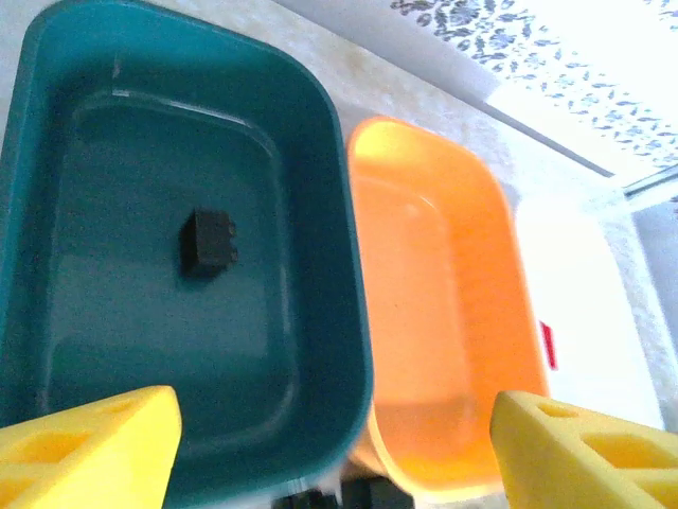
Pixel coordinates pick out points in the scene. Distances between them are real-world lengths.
The vector from the spot at pixel (90, 41) to the spot at pixel (514, 353) has a length of 0.342 metres.
The dark teal tub @ (106, 350) and the spot at pixel (305, 452) sit about 0.114 metres from each other.
Measured from the camera, the dark teal tub @ (106, 350) is 0.213 metres away.
The segment joining the orange tub @ (424, 318) and the spot at pixel (136, 157) has a length of 0.241 metres.
The estimated depth of the orange tub @ (424, 318) from the camera is 0.341 metres.
Comparing how far the spot at pixel (90, 41) and the spot at pixel (136, 157) are from the camera, the farther is the spot at pixel (136, 157).
